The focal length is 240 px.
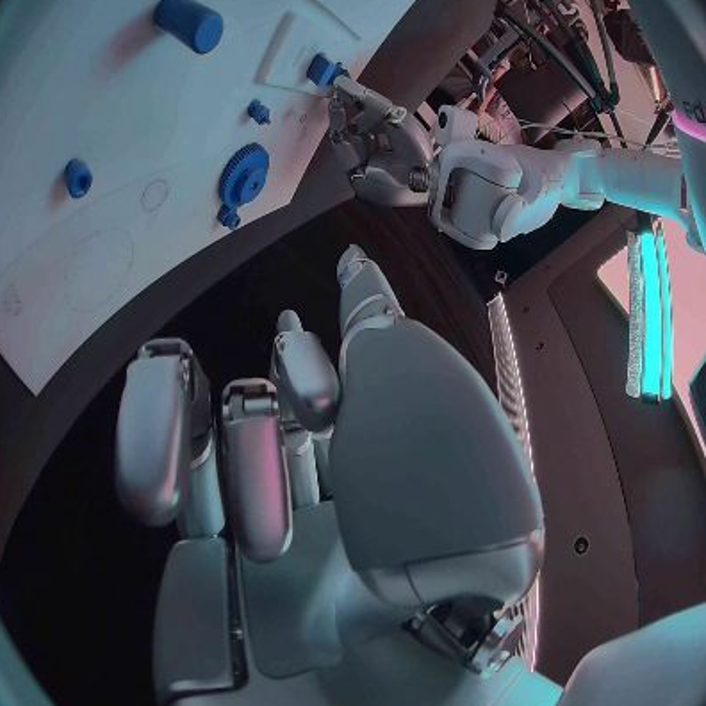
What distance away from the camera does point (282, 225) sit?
0.444m

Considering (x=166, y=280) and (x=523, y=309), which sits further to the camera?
(x=523, y=309)

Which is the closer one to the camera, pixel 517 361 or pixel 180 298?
pixel 180 298

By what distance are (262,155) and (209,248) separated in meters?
0.129

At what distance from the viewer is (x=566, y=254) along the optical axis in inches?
78.75

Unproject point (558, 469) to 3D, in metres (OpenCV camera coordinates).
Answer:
(1.271, 0.574, 1.088)

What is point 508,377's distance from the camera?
1.867 m

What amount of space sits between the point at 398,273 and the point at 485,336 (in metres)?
1.435

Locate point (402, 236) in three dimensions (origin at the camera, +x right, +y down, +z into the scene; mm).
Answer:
(380, -731, 1773)

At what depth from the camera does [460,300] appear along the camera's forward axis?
7.121ft

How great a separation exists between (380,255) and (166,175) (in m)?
1.359

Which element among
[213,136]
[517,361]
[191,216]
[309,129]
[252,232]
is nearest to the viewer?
[213,136]

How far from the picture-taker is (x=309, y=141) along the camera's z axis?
28.2cm

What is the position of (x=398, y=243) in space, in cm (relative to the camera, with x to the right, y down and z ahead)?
(32.9, -64.1, 166.7)

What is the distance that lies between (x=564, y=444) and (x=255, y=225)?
1.816 meters

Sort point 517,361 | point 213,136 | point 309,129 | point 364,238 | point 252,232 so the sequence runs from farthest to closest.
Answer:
point 517,361, point 364,238, point 252,232, point 309,129, point 213,136

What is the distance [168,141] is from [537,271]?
127.02 inches

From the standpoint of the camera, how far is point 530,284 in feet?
7.443

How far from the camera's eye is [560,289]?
1836 millimetres

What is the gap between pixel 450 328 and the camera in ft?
5.643

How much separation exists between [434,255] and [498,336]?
3.265 ft

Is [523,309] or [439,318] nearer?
[439,318]

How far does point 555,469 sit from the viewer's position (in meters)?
1.109
